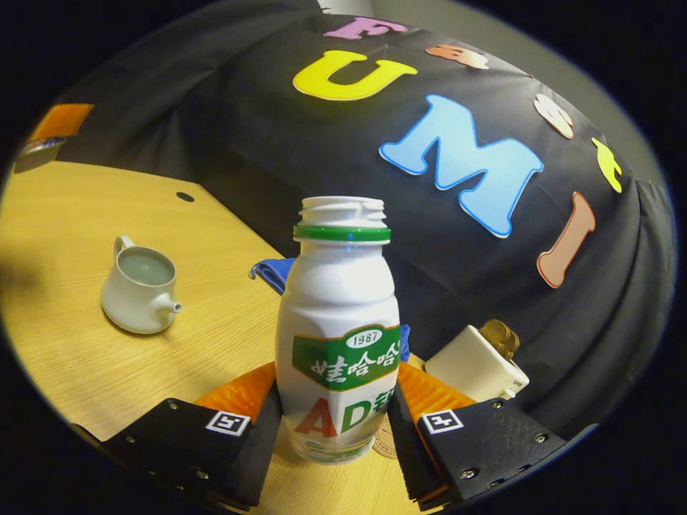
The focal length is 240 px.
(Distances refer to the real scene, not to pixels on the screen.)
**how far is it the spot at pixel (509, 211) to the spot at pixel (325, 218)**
The distance is about 51.4 centimeters.

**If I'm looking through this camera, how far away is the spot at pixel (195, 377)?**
16.0 centimeters, roughly.

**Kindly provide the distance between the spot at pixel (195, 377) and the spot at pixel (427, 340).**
About 49.2 centimeters apart.

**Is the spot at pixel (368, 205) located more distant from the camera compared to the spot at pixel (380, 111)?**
no

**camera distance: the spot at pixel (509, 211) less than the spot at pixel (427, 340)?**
yes

